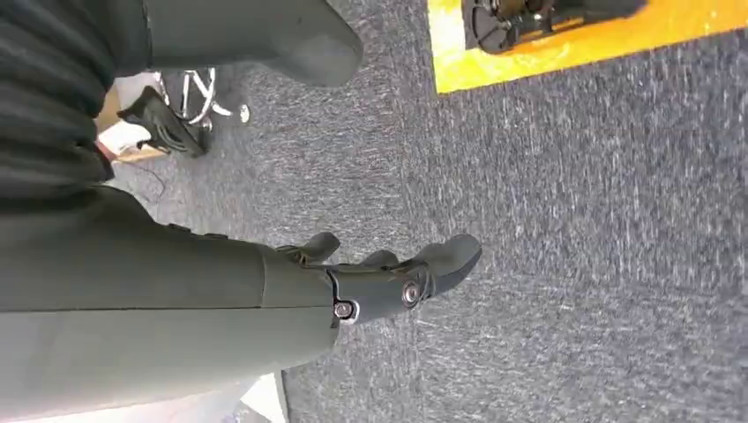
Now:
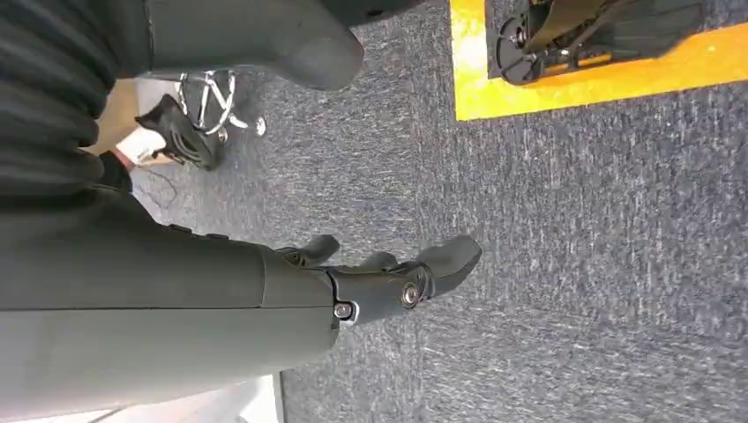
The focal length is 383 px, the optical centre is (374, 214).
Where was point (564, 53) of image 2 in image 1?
[538, 18]
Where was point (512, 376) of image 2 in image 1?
[502, 341]
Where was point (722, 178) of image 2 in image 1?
[693, 133]
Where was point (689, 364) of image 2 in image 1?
[668, 315]
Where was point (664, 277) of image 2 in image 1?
[642, 233]
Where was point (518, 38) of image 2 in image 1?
[491, 5]
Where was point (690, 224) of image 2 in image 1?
[664, 180]
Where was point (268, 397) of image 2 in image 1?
[269, 381]
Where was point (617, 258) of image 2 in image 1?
[598, 219]
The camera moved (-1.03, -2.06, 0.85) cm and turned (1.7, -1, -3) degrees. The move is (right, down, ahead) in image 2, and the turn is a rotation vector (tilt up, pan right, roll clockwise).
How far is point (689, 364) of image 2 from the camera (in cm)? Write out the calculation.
Match in image 1: (668, 315)
Lens distortion: small
Corrected for the turn = (668, 315) rotated by (-1.7, 1, 3) degrees = (675, 345)
Parallax in y = 345 - 364 = -19 px
Pixels from centre = 345 - 214 = 131 px
Depth = (focal length · move down - pixels from centre · move ahead) / parallax = (383 · (-2.06) - 131 · 0.85) / (-19) = (-788.98 - 111.35) / (-19) = -900.33 / (-19) = 47.4 cm
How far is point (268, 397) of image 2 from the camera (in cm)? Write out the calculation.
Match in image 1: (269, 381)
Lens distortion: small
Corrected for the turn = (269, 381) rotated by (-1.7, 1, 3) degrees = (266, 388)
Parallax in y = 388 - 397 = -9 px, too small to triangulate
Estimated depth ≈ 110.8 cm
